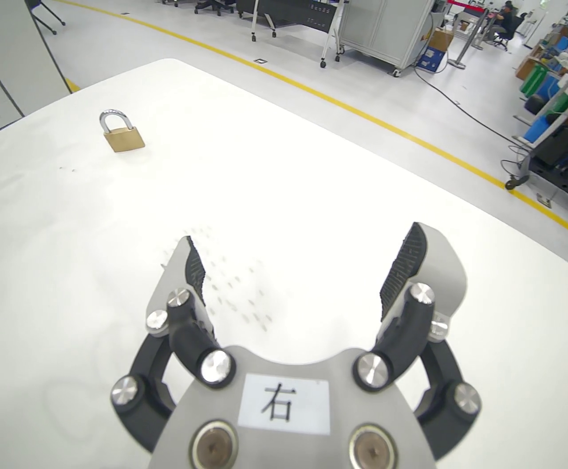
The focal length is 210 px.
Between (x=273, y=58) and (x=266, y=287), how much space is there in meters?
2.754

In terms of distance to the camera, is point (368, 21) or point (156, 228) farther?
point (368, 21)

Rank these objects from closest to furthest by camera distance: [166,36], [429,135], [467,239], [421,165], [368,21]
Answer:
[467,239] → [421,165] → [429,135] → [368,21] → [166,36]

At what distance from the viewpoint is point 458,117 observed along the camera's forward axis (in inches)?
75.51

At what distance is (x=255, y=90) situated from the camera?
1819mm

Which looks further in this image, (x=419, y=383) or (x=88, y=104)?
(x=88, y=104)

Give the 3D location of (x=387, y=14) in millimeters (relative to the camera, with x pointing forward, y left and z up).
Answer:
(2006, -1075, 2149)

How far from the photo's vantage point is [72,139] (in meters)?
0.328

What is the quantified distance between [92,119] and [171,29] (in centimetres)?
346.0

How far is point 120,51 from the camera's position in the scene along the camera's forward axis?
6.917ft

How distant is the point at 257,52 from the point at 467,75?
2860 millimetres

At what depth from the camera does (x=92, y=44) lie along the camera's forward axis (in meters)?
2.204

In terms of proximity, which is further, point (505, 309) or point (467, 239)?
point (467, 239)

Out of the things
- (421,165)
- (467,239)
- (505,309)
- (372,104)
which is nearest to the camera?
(505,309)

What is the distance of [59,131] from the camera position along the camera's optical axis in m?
0.337

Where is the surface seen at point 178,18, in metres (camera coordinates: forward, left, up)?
(2.872, 1.573, 3.015)

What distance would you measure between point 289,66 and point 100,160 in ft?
8.006

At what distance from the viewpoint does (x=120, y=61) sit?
1990 mm

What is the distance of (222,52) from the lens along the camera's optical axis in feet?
7.370

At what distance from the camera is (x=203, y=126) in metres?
0.367

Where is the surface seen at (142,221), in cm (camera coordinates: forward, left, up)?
(25.6, 17.7, 0.1)

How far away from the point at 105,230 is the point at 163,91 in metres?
0.333

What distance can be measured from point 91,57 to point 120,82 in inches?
108.15
